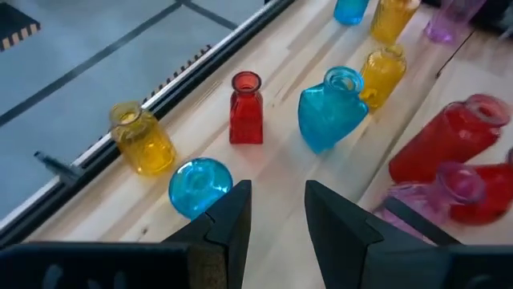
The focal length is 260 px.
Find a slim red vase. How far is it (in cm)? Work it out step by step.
Location: (246, 103)
Edge pixels: (231, 107), (262, 107)
Span in the image = 262 - 231 = 31 px
Real span ≈ 4.2 cm
Depth = focal length * real span / span in the image = 260 * 4.2 / 31 = 35.2 cm
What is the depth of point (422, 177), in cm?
28.5
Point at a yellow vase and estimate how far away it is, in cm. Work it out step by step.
Location: (139, 136)
Edge pixels: (120, 149), (159, 126)
Span in the image = sqrt((159 - 120)^2 + (149 - 126)^2) = 45 px
Real span ≈ 5.3 cm
Depth = focal length * real span / span in the image = 260 * 5.3 / 45 = 30.6 cm
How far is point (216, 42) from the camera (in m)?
1.78
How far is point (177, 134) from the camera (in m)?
0.41
